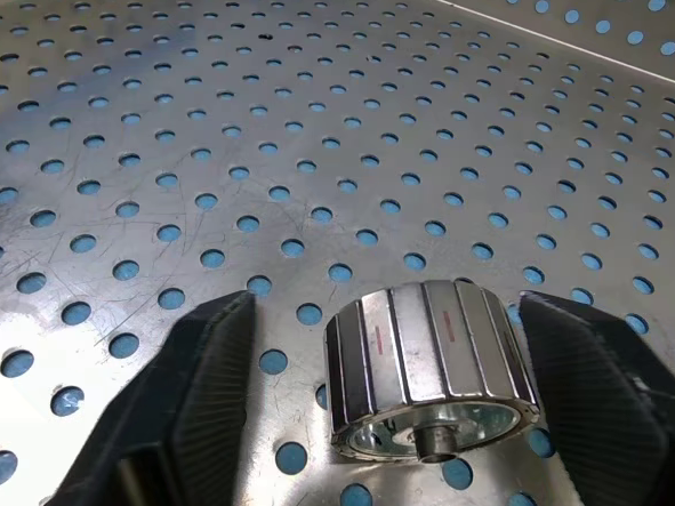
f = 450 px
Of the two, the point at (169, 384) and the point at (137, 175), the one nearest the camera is the point at (169, 384).
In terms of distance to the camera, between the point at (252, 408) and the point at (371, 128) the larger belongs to the point at (371, 128).
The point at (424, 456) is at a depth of 3.2 inches.
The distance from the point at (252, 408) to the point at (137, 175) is 3.1 inches.
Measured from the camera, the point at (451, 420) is 3.1 inches away.
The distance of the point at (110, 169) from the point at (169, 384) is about 3.6 inches.
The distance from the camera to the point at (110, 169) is 5.2 inches.
